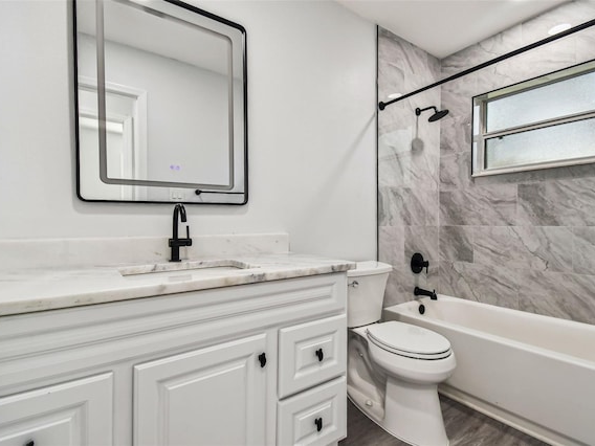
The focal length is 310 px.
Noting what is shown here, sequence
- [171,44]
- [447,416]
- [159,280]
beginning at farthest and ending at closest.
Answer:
[447,416] > [171,44] > [159,280]

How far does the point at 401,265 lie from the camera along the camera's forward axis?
7.65ft

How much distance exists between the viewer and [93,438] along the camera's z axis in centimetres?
77

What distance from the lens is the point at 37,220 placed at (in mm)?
1161

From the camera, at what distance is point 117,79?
1.30m

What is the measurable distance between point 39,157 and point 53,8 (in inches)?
22.3

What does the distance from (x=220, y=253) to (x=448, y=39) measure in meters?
2.34

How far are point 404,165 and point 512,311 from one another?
128cm

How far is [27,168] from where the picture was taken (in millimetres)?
1144

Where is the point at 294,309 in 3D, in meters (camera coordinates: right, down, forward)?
(-0.01, 0.32, 1.12)

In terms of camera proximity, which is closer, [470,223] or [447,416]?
[447,416]

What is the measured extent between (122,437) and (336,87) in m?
1.99

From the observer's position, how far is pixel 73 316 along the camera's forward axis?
2.44 ft

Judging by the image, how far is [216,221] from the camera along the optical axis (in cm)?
154

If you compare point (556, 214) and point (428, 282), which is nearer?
point (556, 214)

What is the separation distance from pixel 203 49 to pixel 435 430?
2.16 metres

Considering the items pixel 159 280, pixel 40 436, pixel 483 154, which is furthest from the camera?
pixel 483 154

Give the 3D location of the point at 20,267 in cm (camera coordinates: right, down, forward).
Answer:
(-98, 16, 111)

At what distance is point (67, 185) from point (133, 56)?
0.62 m

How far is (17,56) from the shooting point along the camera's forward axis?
112 cm

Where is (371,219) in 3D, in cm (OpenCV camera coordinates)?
(53, -3, 217)

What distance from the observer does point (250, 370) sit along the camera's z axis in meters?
1.01

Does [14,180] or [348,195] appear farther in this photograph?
[348,195]
